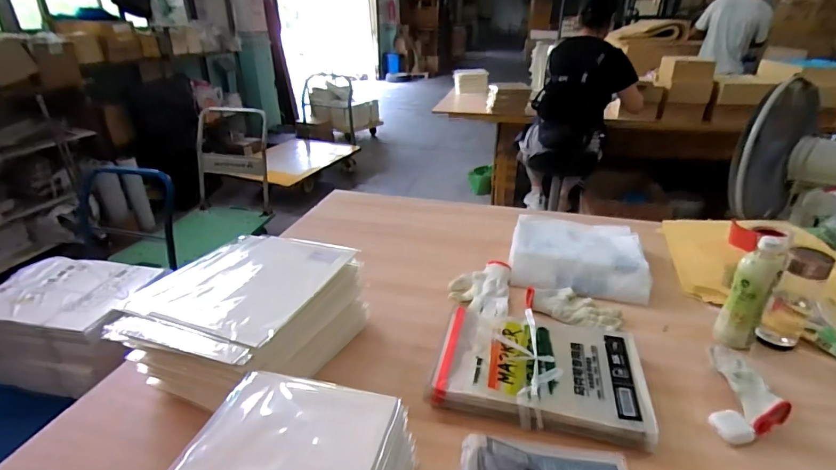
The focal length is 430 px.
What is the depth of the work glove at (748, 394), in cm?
70.8
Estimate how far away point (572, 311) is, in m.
0.878
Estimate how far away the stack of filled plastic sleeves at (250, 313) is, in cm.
76.7
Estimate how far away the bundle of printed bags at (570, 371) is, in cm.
72.8
